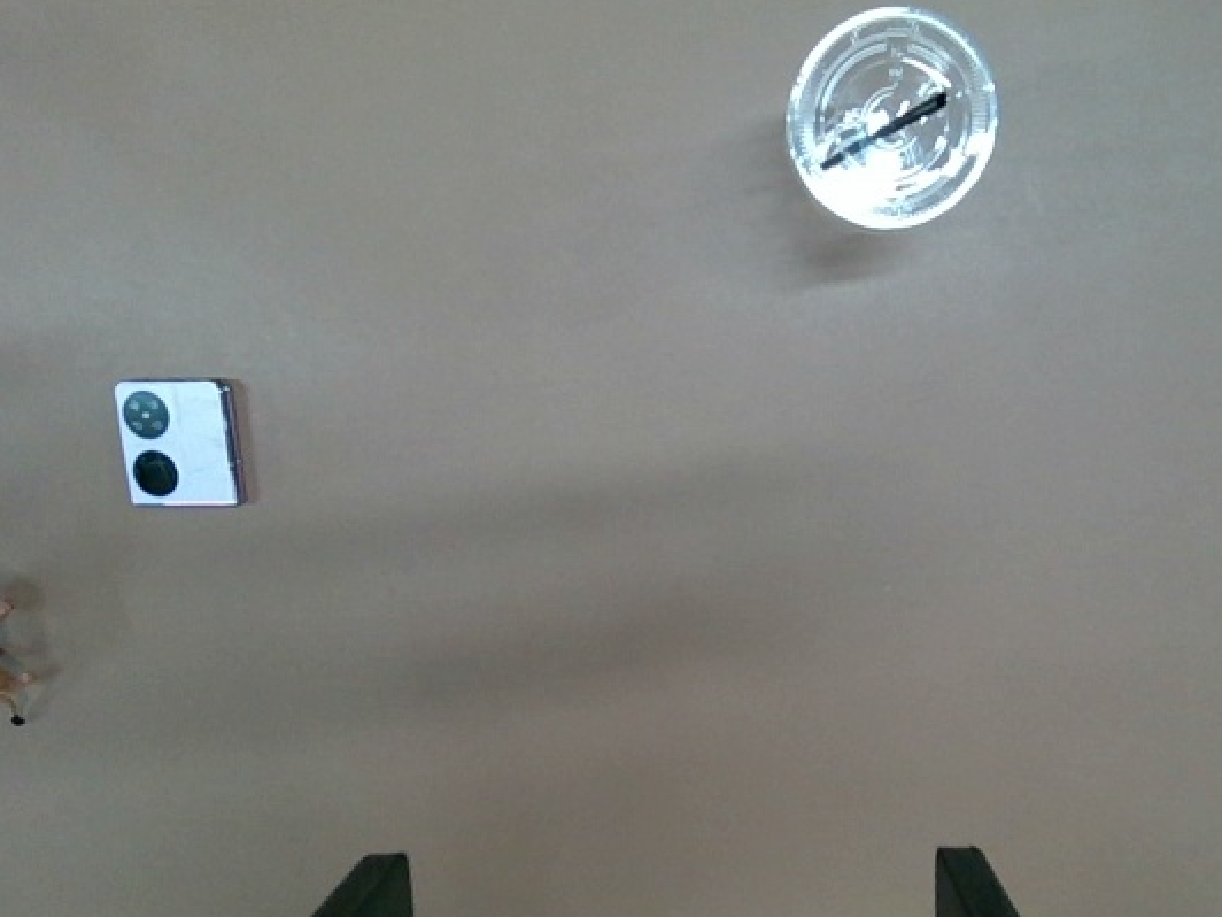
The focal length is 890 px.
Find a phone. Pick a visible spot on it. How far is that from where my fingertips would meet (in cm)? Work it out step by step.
Where the fingertips would meet: pixel (675, 865), depth ≈ 16.4 cm
Phone: pixel (178, 442), depth ≈ 60.2 cm
Ahead = object depth - fingertip depth = 60.2 - 16.4 = 43.8 cm
Right of the fingertips ≈ -36.9 cm
Down from the fingertips ≈ -12.7 cm
Straight-line distance = sqrt(ahead^2 + right^2 + down^2) = sqrt(43.8^2 + (-36.9)^2 + (-12.7)^2) = 58.7 cm
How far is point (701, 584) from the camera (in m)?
0.624
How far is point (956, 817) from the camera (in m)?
0.654
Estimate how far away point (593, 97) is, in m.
0.553
